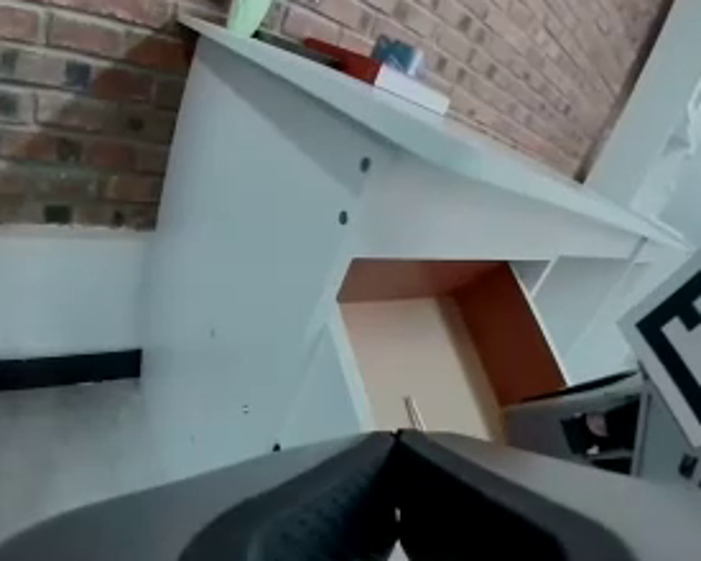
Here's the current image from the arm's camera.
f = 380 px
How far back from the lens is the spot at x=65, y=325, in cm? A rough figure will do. 67 centimetres.
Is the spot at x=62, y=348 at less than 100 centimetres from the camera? Yes.
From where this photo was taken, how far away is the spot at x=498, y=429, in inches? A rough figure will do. 17 inches.
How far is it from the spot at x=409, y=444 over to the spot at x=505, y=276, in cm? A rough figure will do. 39 centimetres.
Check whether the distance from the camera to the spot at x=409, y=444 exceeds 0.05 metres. Yes.
